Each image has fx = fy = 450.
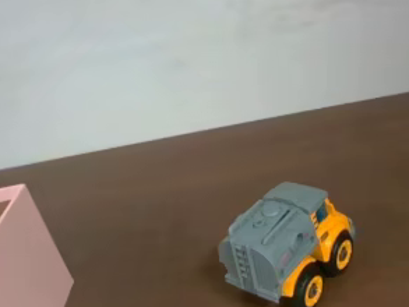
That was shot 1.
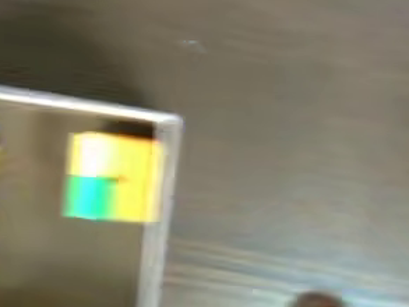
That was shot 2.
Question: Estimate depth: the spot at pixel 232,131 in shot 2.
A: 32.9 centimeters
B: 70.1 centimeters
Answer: A

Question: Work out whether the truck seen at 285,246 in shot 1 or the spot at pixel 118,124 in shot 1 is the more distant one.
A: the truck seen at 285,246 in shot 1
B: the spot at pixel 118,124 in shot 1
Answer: B

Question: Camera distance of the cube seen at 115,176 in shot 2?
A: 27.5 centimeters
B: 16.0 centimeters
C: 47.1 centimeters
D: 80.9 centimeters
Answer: A

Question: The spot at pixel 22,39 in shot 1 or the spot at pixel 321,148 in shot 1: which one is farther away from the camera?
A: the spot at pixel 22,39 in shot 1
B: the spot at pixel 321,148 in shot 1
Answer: A

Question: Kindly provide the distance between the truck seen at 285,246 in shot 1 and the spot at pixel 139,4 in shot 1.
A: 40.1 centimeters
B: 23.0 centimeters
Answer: A

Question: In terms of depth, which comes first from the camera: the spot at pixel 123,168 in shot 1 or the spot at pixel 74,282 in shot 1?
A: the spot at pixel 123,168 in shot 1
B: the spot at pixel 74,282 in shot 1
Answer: B

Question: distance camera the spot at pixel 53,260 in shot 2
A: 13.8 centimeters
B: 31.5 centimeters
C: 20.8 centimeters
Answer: B

